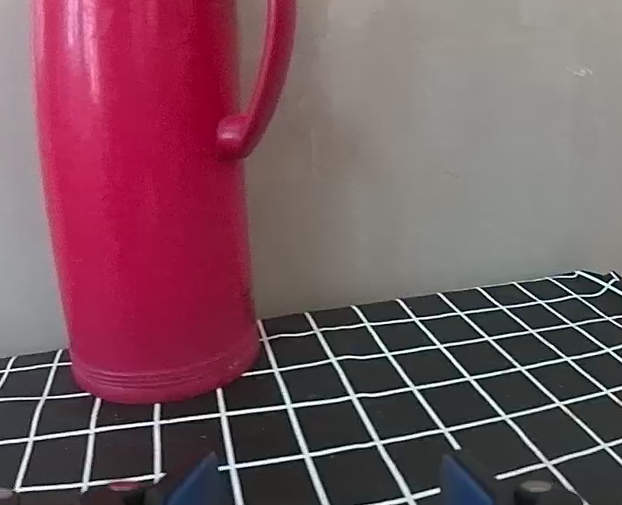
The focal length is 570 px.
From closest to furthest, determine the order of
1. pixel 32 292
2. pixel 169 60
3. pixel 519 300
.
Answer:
pixel 169 60, pixel 32 292, pixel 519 300

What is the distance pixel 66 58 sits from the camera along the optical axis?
0.972 ft

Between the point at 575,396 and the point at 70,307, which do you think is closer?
the point at 575,396

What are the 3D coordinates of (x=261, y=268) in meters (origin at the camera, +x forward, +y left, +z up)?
(0.465, 0.040, -0.013)

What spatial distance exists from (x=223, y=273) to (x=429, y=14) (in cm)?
27.6

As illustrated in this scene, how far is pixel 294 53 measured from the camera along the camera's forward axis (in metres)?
0.427

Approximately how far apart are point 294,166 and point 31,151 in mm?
206

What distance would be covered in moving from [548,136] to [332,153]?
20.8cm

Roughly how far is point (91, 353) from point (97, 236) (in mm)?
78

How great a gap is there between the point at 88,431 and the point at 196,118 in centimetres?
19.0

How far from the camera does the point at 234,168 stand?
1.120 ft

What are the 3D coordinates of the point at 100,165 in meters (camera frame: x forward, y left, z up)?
(0.310, 0.119, 0.051)

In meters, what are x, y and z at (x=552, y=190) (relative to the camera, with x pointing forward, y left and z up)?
(0.512, -0.228, 0.063)

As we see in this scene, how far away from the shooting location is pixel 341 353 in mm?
392

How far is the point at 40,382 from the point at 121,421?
0.089 m

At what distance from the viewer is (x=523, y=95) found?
48.1cm

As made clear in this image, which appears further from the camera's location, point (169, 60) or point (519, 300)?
point (519, 300)

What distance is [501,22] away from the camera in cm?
45.8

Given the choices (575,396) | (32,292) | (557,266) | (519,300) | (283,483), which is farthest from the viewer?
(557,266)

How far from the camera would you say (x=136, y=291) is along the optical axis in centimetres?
32.6

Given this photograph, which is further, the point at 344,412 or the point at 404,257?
the point at 404,257

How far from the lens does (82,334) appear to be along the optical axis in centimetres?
34.5

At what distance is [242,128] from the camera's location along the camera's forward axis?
0.319m
